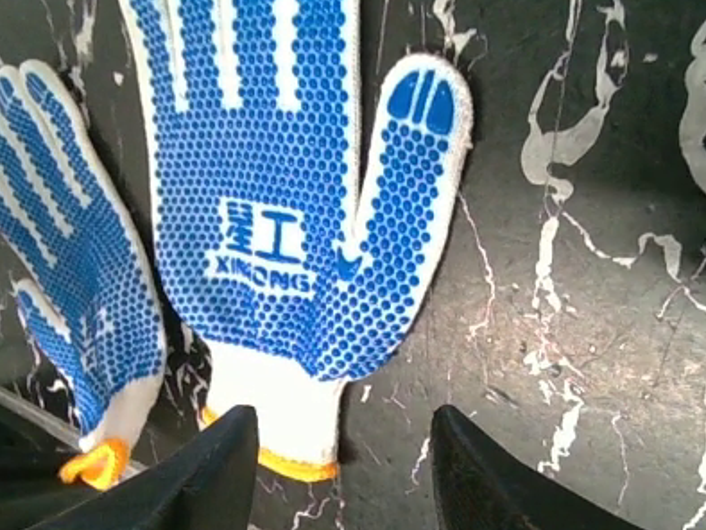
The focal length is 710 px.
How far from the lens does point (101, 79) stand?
0.302m

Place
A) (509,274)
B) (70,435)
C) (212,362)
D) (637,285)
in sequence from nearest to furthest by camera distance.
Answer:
(637,285) < (509,274) < (212,362) < (70,435)

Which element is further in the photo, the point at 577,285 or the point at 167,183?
the point at 167,183

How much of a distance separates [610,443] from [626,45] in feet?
0.343

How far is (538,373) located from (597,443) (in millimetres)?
26

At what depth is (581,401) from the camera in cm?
19.6

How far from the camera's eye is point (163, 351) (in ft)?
1.025

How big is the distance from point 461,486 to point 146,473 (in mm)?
46

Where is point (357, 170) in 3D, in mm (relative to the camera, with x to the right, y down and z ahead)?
(1, -29, 223)

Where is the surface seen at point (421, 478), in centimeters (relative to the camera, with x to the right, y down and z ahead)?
(2.4, 7.5, 24.2)

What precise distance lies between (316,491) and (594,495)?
121mm

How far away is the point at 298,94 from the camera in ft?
0.744

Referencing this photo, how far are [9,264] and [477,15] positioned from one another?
31.9 centimetres

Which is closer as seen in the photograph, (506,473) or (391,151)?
(506,473)

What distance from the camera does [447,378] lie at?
8.83 inches

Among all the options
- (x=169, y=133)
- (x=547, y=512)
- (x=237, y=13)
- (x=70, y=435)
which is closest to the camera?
(x=547, y=512)

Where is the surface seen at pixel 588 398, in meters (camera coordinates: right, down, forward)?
(0.066, 0.037, 0.194)

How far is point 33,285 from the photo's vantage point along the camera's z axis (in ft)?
1.278

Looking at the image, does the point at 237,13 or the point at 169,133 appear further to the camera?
the point at 169,133

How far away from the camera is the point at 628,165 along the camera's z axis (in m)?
0.173

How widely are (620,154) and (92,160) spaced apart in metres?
0.228

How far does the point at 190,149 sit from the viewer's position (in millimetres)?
267

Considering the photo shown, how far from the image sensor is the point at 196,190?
27.4cm
